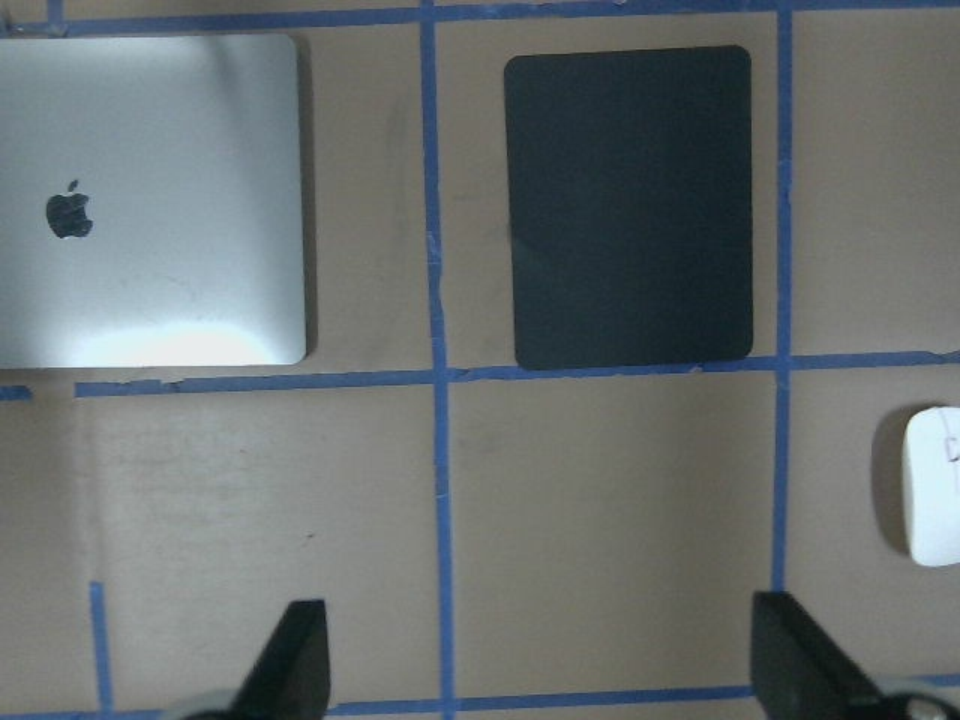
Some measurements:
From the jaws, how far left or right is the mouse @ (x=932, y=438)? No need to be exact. right: 30 centimeters
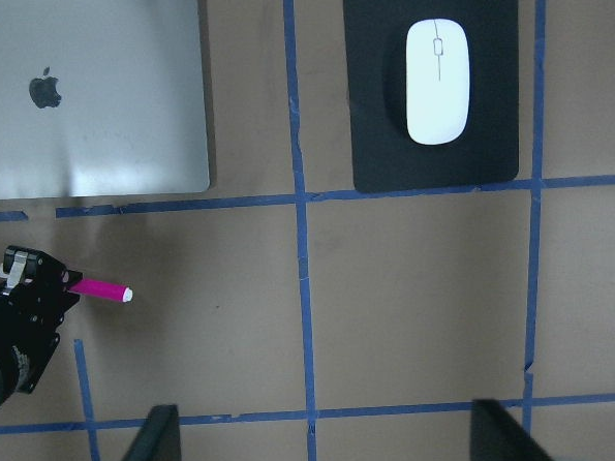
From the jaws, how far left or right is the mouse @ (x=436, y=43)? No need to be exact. right: 13 centimeters
